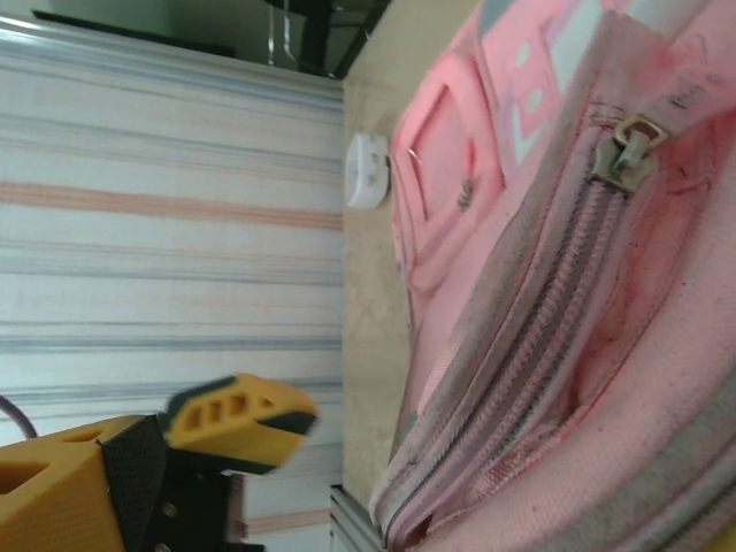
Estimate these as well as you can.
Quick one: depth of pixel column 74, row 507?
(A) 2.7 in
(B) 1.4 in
(A) 2.7 in
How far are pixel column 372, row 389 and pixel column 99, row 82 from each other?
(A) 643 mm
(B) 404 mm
(A) 643 mm
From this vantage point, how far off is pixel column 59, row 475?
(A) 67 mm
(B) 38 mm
(A) 67 mm
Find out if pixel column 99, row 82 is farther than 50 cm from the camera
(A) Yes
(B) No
(A) Yes
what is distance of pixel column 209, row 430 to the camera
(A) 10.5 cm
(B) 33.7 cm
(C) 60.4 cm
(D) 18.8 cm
(D) 18.8 cm
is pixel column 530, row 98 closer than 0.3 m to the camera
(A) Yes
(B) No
(A) Yes
